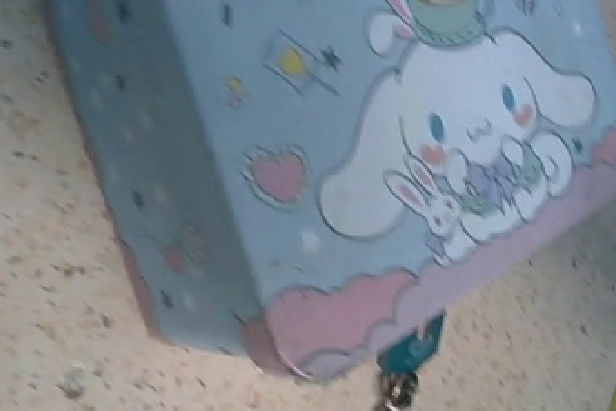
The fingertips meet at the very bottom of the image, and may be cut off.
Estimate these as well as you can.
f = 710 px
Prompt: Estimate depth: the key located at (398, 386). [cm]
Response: 26.9 cm from the camera.

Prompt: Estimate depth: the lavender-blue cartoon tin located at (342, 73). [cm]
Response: 18.1 cm from the camera.

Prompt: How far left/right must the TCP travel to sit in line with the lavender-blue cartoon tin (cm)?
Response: Roughly 2.2 cm right.

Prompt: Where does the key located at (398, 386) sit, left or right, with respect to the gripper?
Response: Right, judging by the image.

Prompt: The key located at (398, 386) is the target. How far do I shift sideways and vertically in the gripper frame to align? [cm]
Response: Go 5.6 cm right and 13.2 cm down.

